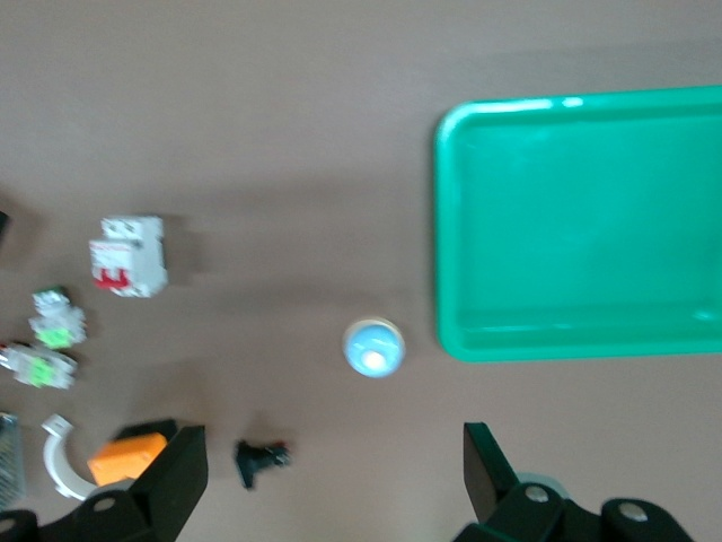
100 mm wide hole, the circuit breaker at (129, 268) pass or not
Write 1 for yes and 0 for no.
1
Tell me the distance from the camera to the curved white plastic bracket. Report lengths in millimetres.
Approximately 551 mm.
